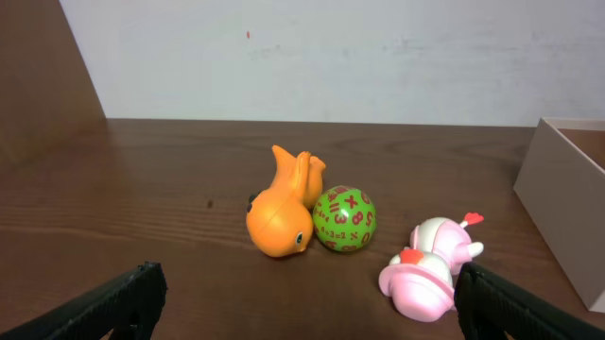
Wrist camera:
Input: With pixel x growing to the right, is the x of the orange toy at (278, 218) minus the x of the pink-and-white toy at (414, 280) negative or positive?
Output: Negative.
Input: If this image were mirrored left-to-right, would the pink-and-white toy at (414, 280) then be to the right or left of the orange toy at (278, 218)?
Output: Left.
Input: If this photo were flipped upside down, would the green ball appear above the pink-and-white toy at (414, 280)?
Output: No.
